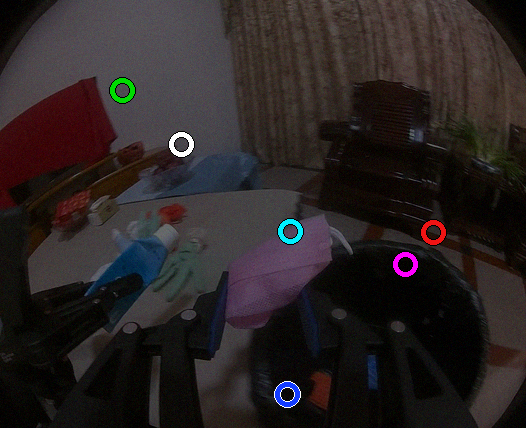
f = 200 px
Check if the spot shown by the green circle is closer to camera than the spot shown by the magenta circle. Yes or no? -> No
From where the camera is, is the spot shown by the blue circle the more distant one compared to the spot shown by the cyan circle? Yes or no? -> Yes
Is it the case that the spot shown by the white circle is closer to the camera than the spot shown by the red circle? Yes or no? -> No
